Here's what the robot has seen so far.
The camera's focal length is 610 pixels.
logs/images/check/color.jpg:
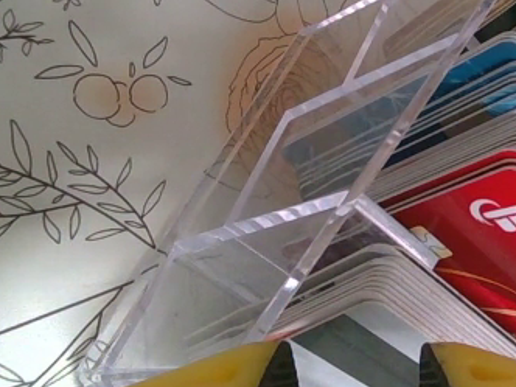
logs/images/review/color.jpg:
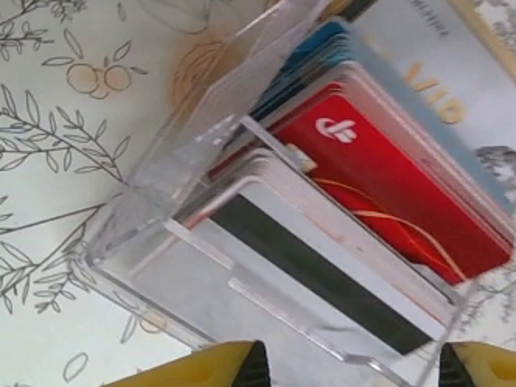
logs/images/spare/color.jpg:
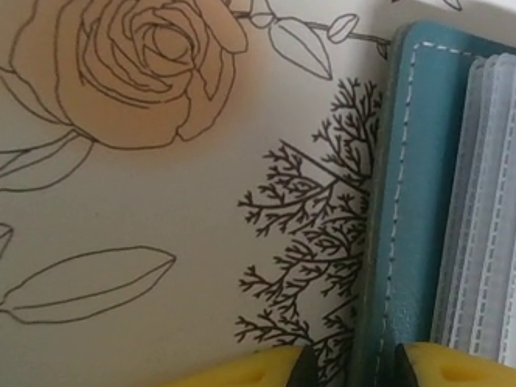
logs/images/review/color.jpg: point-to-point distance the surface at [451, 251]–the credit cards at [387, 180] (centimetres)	3.6
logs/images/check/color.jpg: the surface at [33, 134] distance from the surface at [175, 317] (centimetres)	4.4
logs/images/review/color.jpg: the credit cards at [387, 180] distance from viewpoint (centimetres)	17.3
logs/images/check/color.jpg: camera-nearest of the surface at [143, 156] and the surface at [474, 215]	surface at [474, 215]
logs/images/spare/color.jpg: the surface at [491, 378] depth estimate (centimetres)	7.3
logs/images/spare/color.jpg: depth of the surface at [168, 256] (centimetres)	8.5
